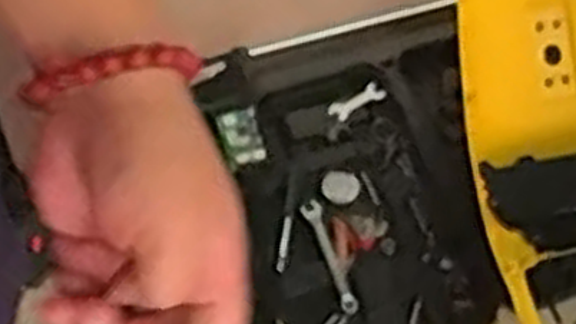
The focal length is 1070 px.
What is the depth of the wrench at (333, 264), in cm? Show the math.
Edges: (308, 202), (356, 313)
True span across the line of sight: about 15.8 cm
Span in pixels = sqrt((356 - 308)^2 + (313 - 202)^2) = 121 px
Distance from the camera = focal length * true span / span in pixels = 1070 * 15.8 / 121 = 139.7 cm
